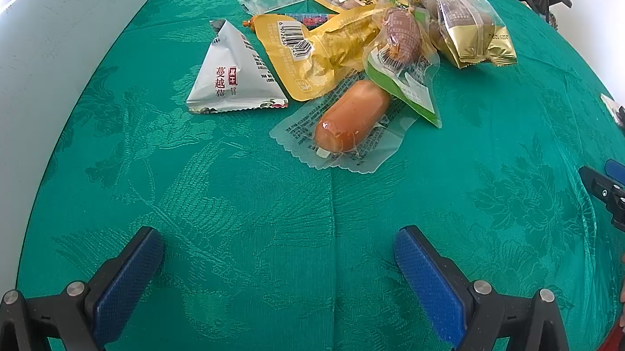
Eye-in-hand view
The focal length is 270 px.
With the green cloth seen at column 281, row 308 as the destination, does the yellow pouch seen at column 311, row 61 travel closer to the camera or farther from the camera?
Closer
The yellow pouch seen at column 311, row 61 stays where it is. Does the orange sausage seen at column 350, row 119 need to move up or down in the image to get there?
Up
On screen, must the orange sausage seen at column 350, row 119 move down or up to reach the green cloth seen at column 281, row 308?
Down
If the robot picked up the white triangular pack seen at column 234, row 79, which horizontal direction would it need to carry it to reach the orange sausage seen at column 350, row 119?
Right
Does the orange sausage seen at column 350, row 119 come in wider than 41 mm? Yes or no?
No
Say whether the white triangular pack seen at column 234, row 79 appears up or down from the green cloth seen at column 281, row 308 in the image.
Up
